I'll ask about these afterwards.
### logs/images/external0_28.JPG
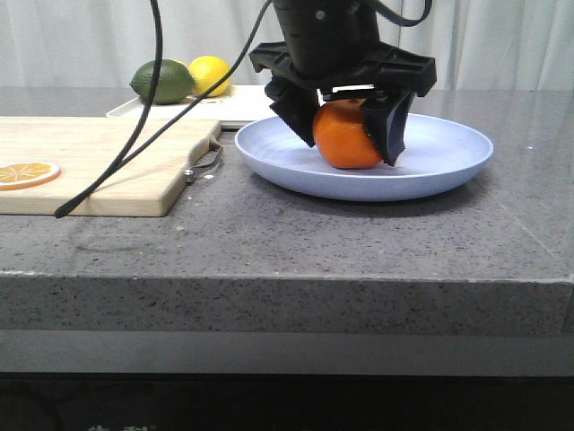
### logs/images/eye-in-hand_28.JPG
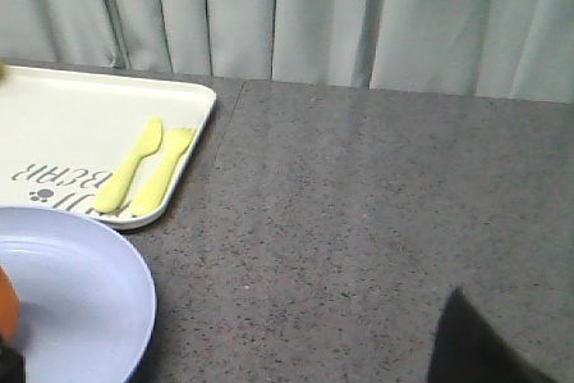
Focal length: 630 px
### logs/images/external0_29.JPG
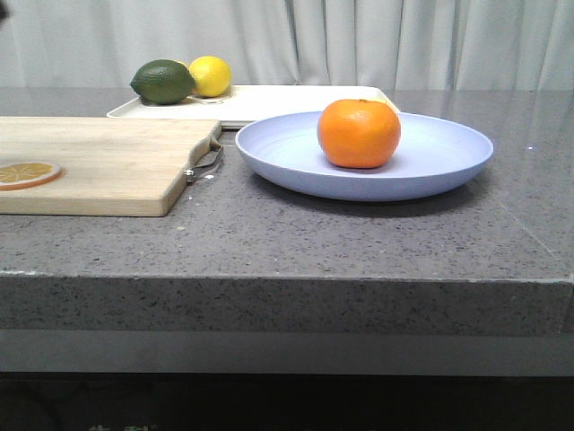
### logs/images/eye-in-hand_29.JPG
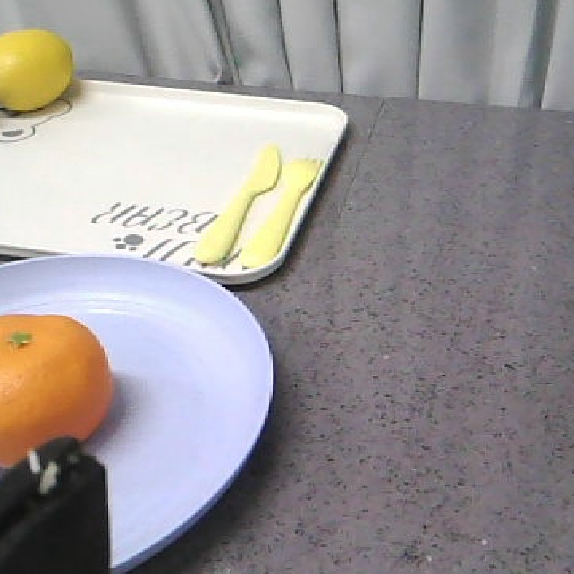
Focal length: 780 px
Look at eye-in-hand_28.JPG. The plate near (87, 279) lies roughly 325 millimeters from the fingertips.
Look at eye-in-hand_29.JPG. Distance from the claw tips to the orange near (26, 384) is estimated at 259 millimeters.
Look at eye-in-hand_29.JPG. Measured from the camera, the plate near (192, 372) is 415 millimeters away.
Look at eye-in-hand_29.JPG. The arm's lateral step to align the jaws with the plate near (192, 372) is 82 millimeters to the left.
